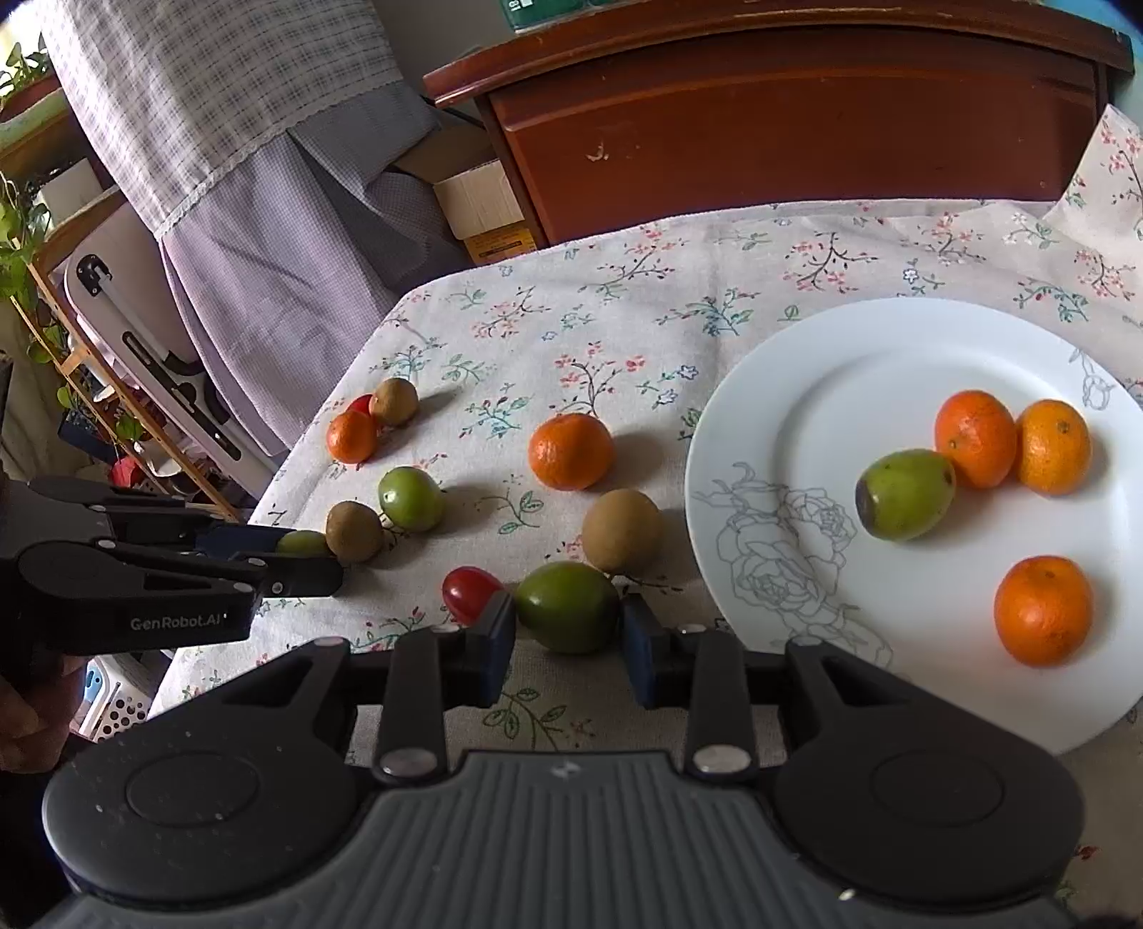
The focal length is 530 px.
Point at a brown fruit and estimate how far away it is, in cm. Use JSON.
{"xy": [621, 524], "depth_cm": 17.0}
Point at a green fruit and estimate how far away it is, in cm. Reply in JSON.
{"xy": [906, 492], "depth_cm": 13.2}
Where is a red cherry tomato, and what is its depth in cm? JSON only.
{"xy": [466, 592], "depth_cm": 18.2}
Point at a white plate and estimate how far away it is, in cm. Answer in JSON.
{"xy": [847, 388], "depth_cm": 19.4}
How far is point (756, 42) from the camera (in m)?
0.216
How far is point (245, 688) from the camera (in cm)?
6.8
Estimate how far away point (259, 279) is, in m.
0.487
